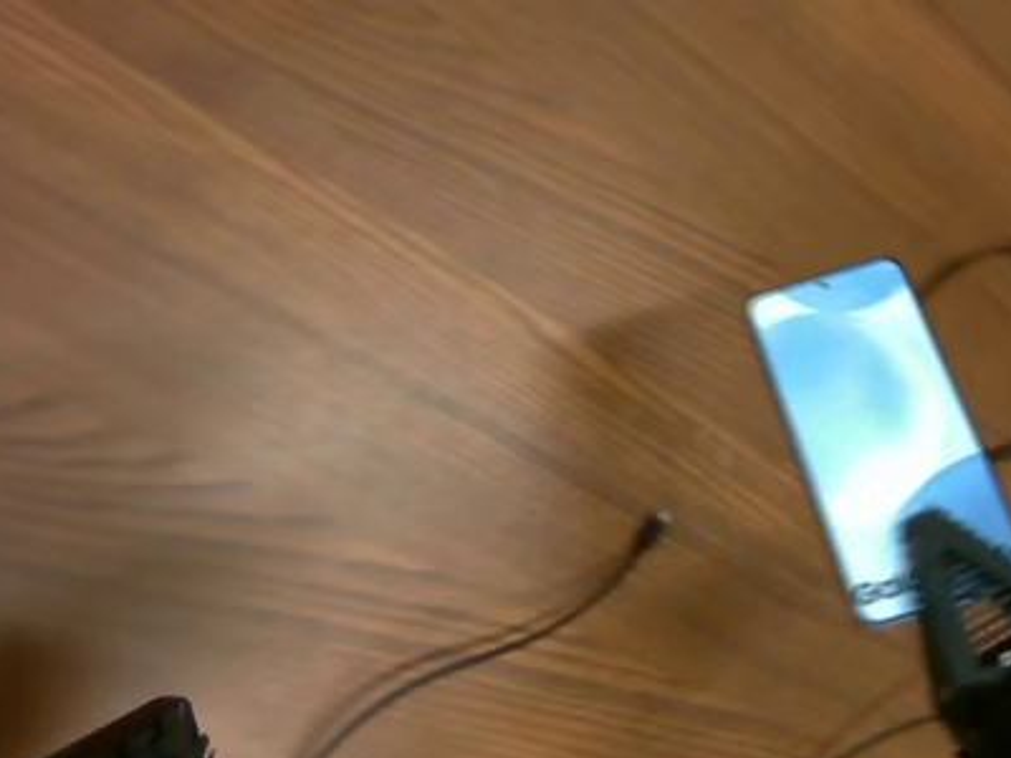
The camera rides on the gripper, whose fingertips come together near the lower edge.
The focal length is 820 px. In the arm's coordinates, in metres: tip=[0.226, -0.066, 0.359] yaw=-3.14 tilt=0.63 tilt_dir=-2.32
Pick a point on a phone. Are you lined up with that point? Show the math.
Phone: at (883, 433)
Going straight down, the gripper lands at: (260, 509)
Gap right in the picture ≈ 0.234 m
Gap up in the picture ≈ 0.043 m
Picture right, in the arm's axes = (cos(yaw), sin(yaw)) = (cos(-3.14), sin(-3.14)) = (-1.000, -0.002)
Picture up, in the arm's axes = (-sin(yaw), cos(yaw)) = (0.002, -1.000)
Move = gap right * picture right + gap up * picture up = 0.234 * (-1.000, -0.002) + 0.043 * (0.002, -1.000) = (-0.234, -0.043) m
Target = tip + move = (0.226, -0.066) + (-0.234, -0.043) = (-0.008, -0.109) m
Length of the move = sqrt((-0.234)^2 + (-0.043)^2) = 0.238 m
Lined up (within 0.02 m)? 0.238 >= 0.02, so no
